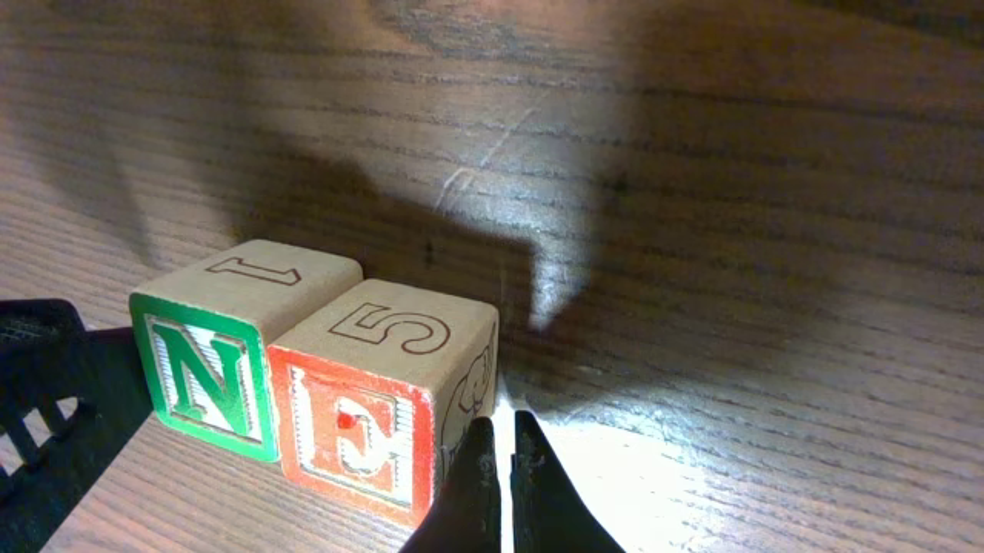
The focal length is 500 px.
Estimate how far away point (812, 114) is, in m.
0.07
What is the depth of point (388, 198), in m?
0.10
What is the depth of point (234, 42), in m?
0.10
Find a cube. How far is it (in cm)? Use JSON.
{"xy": [217, 307], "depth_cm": 8.3}
